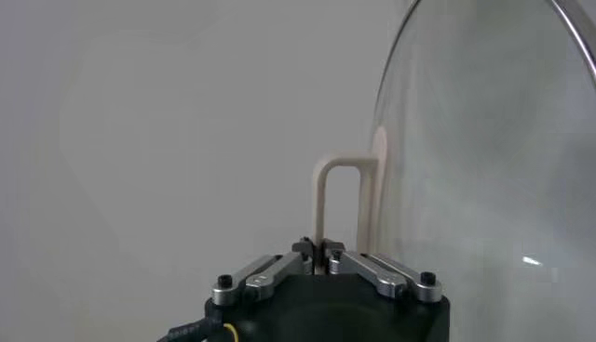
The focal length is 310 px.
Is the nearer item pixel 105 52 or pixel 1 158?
pixel 105 52

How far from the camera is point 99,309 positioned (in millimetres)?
621

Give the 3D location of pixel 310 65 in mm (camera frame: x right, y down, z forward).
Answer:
(16, -185, 522)

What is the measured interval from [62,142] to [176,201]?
23.2cm

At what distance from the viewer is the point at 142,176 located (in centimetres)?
57.1

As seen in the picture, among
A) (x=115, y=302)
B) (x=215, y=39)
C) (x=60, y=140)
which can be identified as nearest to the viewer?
(x=215, y=39)

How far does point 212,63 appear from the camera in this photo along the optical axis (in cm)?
52.9

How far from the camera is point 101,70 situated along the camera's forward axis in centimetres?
53.1

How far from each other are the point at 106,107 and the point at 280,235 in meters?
0.391

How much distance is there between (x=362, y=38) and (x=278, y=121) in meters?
0.198

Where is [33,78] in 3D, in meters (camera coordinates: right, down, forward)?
(-0.479, -0.171, 0.541)

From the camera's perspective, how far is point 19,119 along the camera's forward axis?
1.819ft

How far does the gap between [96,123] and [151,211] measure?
0.615 ft

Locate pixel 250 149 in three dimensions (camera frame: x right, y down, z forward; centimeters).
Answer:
(-9.2, -4.5, 55.4)

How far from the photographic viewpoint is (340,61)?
0.518 metres

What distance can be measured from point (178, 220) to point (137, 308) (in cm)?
21.5

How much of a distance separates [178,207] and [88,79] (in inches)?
10.83

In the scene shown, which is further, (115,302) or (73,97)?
(115,302)

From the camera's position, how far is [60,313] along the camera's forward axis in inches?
24.70

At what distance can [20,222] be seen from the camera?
0.589 metres

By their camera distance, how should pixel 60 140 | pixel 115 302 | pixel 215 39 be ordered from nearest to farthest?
1. pixel 215 39
2. pixel 60 140
3. pixel 115 302

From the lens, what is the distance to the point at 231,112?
54.4 cm
